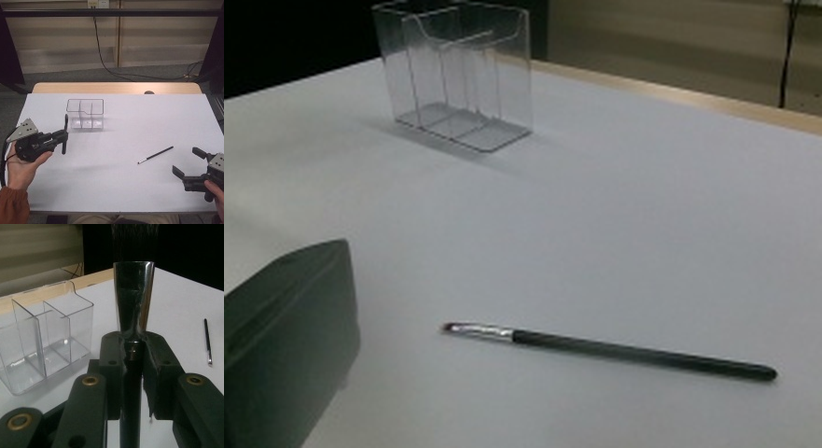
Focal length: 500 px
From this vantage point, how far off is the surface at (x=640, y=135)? 0.426 meters.
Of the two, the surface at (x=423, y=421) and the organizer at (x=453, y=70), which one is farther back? The organizer at (x=453, y=70).
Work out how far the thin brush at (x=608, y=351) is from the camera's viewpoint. 0.226 meters.
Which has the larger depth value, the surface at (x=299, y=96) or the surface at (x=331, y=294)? The surface at (x=299, y=96).
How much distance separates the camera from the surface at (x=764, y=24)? 1.345 meters.
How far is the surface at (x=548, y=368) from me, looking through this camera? 0.222 meters.
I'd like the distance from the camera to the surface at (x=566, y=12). 1.706 meters.
